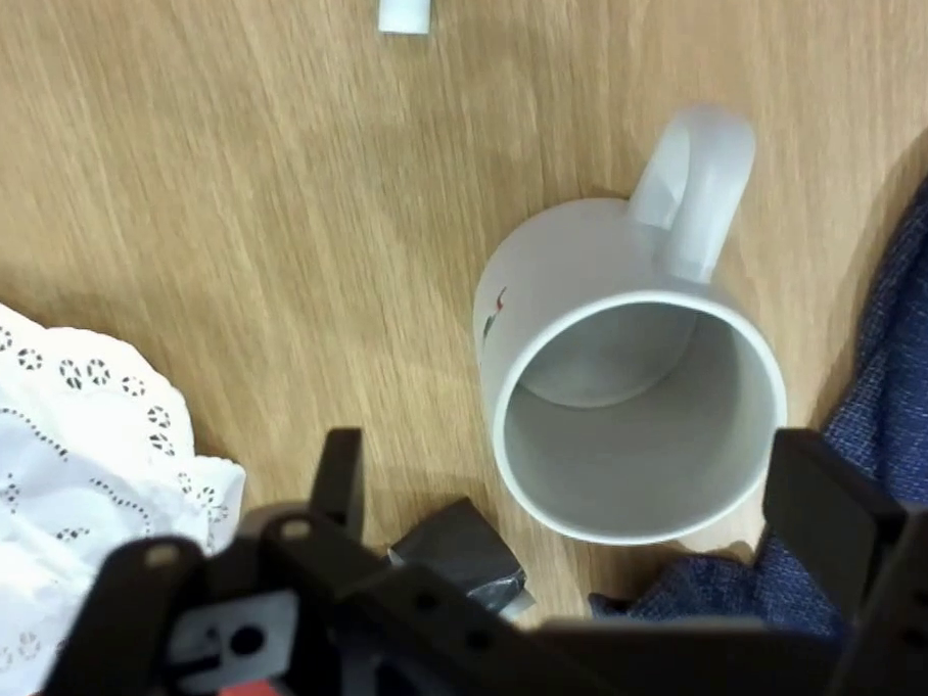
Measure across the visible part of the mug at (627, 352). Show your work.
Actual size ≈ 12.6 cm
Edge pixels: (609, 199), (650, 543)
Size in pixels = √((650 - 609)² + (543 - 199)²) = 346 px
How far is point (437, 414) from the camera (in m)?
0.341
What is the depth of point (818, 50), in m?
0.274
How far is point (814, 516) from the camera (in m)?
0.140
